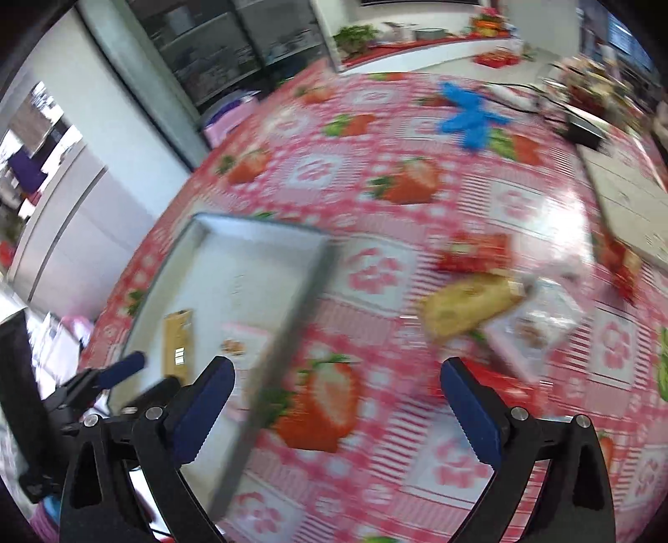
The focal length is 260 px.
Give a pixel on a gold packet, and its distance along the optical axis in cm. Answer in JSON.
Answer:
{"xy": [472, 307], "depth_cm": 16.3}

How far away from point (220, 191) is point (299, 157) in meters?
0.124

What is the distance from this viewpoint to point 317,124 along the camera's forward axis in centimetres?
36.6

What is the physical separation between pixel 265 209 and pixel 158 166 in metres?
0.970

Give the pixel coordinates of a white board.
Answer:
(631, 201)

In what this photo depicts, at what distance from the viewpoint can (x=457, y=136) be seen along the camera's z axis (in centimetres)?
26.8

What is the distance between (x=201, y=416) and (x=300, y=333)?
126 mm

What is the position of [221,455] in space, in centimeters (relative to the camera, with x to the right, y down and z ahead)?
(-10.1, 14.8, 17.4)

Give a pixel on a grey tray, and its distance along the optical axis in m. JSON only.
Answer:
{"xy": [234, 267], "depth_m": 0.258}

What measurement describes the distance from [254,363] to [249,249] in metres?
0.129

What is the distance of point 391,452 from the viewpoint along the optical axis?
0.149 metres

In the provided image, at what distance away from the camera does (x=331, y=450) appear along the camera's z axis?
16.0 centimetres

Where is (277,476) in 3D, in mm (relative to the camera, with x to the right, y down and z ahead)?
(-46, 150, 158)

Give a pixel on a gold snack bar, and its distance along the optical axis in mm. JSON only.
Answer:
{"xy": [178, 338], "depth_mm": 226}

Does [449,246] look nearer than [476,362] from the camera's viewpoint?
No

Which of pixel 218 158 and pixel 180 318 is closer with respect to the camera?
pixel 180 318

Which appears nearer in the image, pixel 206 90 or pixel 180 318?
pixel 180 318

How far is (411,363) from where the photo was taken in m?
0.175

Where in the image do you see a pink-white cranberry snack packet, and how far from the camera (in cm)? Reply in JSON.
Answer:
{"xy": [244, 338], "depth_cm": 20.1}

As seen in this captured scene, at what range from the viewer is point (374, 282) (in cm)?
21.2

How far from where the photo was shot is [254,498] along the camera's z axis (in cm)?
15.2

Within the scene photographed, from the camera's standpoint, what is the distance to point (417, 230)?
0.728 ft
